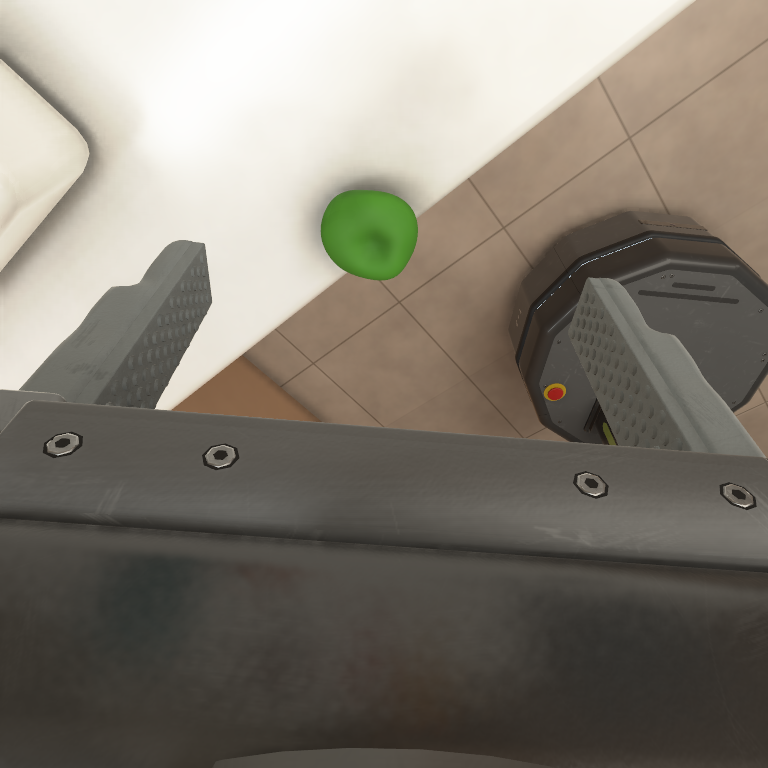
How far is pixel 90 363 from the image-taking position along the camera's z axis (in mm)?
104

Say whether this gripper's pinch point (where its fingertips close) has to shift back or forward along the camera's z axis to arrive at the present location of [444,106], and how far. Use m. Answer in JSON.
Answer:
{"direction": "forward", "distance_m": 0.115}

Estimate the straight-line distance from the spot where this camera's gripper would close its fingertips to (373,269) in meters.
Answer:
0.141

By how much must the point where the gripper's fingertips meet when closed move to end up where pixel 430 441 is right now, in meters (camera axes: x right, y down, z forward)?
(0.003, 0.037, -0.084)

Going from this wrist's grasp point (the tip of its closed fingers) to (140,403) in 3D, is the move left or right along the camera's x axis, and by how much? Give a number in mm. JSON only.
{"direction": "left", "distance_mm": 57}

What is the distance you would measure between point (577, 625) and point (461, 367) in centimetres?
141.6

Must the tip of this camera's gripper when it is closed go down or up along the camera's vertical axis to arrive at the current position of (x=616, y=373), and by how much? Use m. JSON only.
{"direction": "down", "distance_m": 0.026}

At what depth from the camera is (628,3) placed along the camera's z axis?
0.249 m

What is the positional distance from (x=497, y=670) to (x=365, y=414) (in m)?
1.519

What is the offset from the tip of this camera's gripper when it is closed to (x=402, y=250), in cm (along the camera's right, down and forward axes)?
(0.7, -4.4, 12.9)

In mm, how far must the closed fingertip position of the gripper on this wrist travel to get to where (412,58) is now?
167

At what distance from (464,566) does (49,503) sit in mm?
49

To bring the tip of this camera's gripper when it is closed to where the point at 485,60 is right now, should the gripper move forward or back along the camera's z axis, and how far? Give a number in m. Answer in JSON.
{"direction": "forward", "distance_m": 0.102}

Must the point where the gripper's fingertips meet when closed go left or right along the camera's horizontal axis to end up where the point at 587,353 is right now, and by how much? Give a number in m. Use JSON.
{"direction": "right", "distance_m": 0.054}

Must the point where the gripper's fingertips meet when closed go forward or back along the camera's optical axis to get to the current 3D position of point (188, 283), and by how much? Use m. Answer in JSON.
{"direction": "back", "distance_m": 0.020}

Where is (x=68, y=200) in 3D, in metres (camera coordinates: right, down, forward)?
(-0.182, -0.106, 0.310)

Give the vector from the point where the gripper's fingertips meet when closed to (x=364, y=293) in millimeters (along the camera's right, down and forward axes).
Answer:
(-52, -195, 1163)

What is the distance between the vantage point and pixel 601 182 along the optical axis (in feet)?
3.775

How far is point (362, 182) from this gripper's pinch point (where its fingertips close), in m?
0.164

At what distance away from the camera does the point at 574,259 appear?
1109 millimetres
